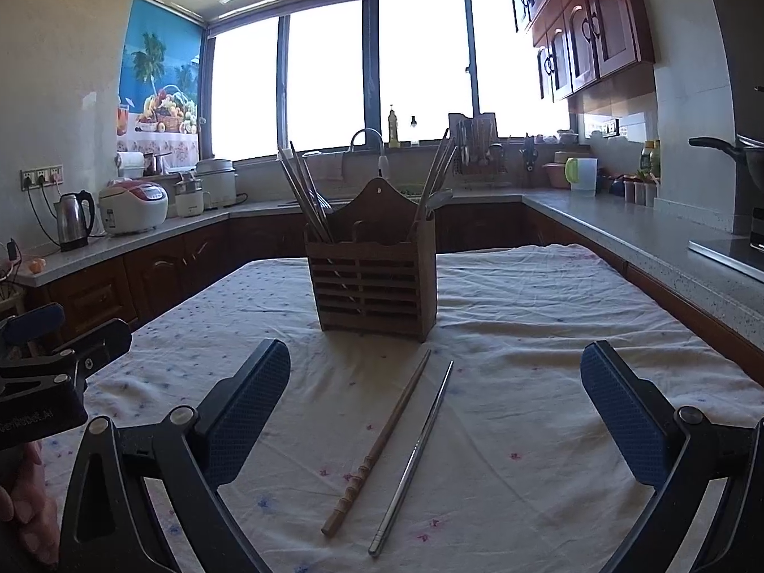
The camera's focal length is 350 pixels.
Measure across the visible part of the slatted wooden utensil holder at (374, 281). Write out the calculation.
Physical size ≈ 18.7 cm
Opposite edges: (368, 183), (372, 331)
Apparent size = √((372 - 368)² + (331 - 183)²) = 148 px
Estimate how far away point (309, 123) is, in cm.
217.9
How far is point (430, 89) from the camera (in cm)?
209.8
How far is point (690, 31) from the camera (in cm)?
57.9
